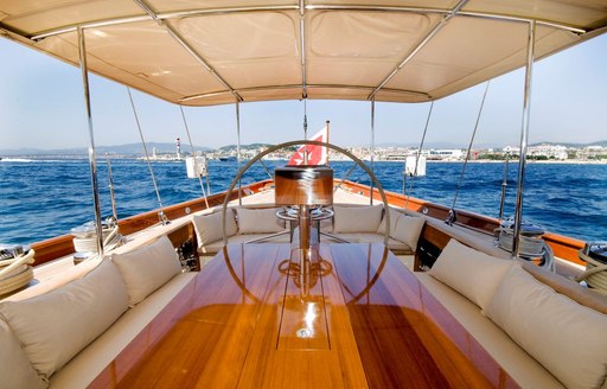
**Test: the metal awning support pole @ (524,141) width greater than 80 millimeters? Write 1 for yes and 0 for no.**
0

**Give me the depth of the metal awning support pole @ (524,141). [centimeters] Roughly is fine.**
222 centimeters.

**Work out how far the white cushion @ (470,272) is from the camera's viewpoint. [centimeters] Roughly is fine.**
207 centimeters.

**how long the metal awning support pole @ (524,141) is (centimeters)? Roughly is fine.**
161 centimeters.

